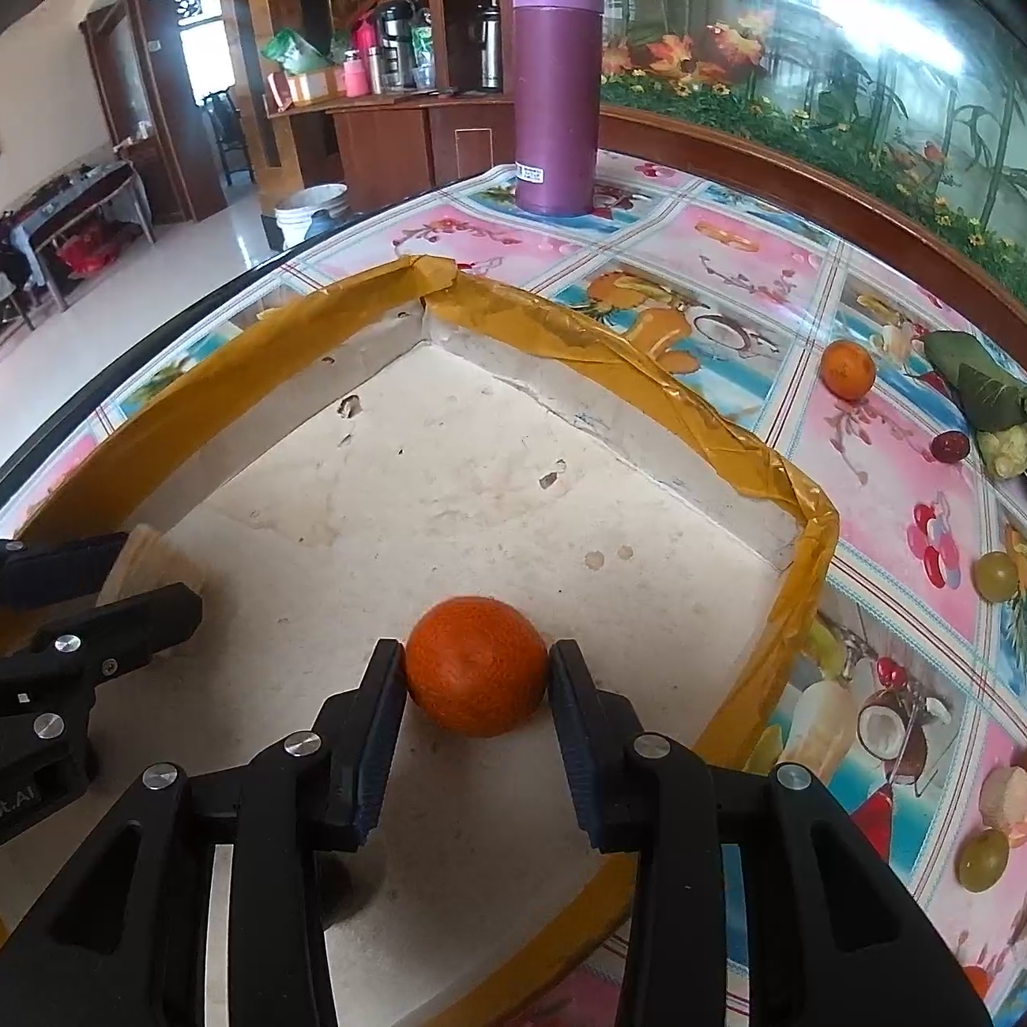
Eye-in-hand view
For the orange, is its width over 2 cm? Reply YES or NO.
YES.
